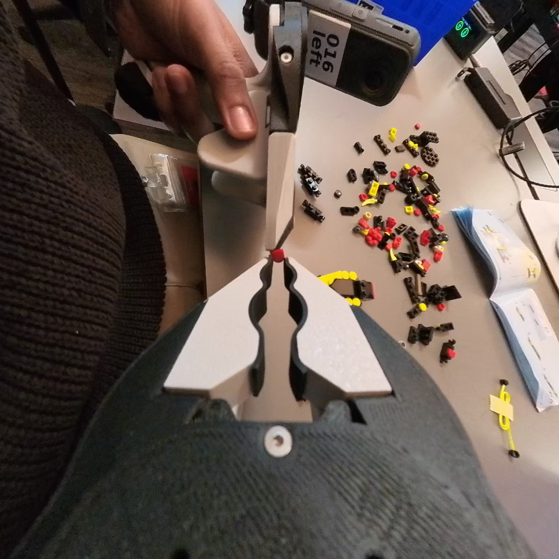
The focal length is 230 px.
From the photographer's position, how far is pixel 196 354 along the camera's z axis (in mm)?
73

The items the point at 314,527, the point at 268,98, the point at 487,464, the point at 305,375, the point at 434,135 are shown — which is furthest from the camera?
the point at 434,135

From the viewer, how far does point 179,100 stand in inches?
5.93

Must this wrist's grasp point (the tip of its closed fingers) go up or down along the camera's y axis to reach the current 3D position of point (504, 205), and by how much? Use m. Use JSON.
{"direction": "up", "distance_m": 0.107}

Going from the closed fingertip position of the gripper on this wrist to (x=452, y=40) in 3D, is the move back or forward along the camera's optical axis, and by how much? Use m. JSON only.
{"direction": "forward", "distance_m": 0.336}

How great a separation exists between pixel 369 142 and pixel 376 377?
33.1cm

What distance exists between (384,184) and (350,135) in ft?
0.258

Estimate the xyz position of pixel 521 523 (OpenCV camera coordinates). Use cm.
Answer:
(22.4, 22.7, 21.8)

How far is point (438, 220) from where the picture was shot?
0.310m

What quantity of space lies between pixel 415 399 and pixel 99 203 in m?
0.158

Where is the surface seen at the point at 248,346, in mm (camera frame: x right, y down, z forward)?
(-10, 22, 76)

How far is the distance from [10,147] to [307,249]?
0.189 meters

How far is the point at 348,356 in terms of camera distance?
0.240 feet

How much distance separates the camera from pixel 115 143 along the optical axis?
20.7 cm

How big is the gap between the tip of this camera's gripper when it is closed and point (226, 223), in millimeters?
77

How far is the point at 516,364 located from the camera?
28.1 cm

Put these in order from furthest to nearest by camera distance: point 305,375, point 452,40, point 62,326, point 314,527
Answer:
point 452,40
point 62,326
point 305,375
point 314,527

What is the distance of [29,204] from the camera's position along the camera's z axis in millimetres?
93

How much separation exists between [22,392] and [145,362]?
6.9cm

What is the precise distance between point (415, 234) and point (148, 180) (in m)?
0.306

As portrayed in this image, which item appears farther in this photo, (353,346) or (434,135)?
(434,135)

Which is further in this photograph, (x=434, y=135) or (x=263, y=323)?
(x=434, y=135)

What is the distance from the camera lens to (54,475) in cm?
11.0

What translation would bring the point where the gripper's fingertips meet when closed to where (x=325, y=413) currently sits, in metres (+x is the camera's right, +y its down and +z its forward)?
(0.011, 0.048, -0.094)

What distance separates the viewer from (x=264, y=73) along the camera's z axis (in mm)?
148

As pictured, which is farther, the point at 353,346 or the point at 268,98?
the point at 268,98

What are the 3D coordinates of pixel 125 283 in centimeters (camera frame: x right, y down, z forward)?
(-12.1, 0.3, 18.4)
